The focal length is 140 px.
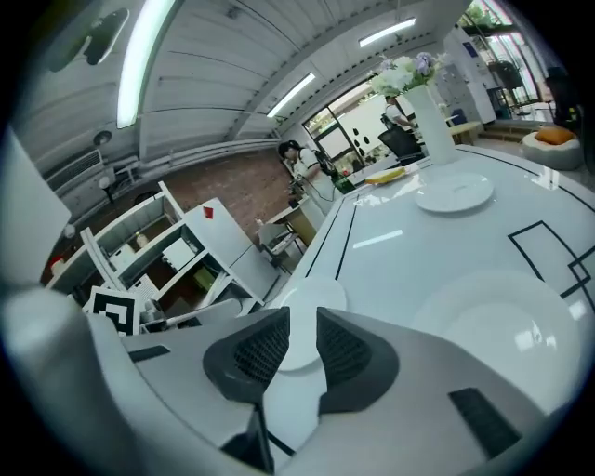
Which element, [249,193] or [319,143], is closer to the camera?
[249,193]

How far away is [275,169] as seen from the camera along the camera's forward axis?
3793 millimetres

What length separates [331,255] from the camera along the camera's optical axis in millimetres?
293

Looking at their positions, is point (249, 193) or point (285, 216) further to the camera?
point (249, 193)

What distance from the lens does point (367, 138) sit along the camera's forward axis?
3.196m

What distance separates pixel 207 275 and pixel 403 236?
1.924 m

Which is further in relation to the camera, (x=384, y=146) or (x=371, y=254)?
(x=384, y=146)

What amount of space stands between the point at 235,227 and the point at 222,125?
221.7 cm

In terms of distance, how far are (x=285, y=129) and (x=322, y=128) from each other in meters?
1.100

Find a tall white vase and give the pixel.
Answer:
(432, 103)

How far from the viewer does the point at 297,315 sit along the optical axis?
195 mm

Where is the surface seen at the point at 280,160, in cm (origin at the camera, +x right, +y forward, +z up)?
(-64.7, 408.9, 252.0)

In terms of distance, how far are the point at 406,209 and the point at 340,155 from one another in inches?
176.08

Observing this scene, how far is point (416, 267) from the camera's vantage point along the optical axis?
0.470ft

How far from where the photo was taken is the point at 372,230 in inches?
10.72

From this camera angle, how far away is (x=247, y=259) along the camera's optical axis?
6.023 ft

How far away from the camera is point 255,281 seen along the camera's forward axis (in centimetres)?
181.7

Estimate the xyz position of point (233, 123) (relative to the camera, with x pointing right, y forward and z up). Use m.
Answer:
(-1.396, 2.264, 2.433)
